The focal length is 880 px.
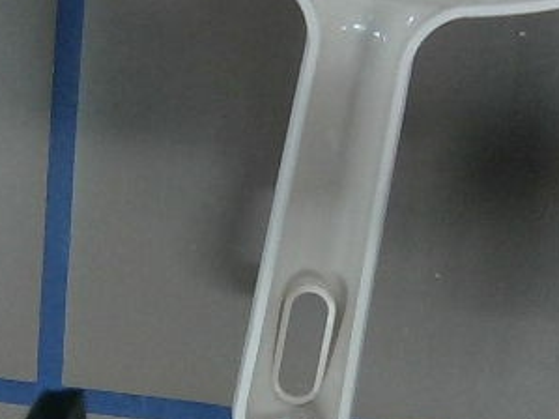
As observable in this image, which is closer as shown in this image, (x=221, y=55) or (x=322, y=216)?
(x=322, y=216)

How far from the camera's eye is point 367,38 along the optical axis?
0.251m

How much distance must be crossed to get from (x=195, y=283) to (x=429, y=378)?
0.093m

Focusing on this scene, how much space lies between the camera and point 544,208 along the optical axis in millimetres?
309

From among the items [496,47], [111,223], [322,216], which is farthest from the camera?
[111,223]

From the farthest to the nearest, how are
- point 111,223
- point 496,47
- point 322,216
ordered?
point 111,223, point 496,47, point 322,216

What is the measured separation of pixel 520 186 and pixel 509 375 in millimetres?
70

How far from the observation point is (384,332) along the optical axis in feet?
1.055

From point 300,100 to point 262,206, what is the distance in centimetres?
8.8

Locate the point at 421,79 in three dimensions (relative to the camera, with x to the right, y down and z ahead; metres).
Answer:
(0.050, -0.045, 0.305)

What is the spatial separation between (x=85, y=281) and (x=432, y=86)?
0.476 ft

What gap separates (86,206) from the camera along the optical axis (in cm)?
32.0

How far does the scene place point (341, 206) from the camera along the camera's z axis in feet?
0.776

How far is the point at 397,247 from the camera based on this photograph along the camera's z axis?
31.6cm

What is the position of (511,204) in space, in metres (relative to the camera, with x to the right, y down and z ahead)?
(0.082, -0.002, 0.310)

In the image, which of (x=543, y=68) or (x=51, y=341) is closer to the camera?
(x=543, y=68)

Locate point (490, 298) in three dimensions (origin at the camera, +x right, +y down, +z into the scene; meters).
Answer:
(0.076, 0.032, 0.317)

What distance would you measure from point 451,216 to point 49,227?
0.146 metres

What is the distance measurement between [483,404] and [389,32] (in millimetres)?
150

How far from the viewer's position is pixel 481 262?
1.032 feet

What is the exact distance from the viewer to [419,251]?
1.035 feet

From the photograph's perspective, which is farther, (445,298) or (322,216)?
(445,298)

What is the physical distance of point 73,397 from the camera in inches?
5.49
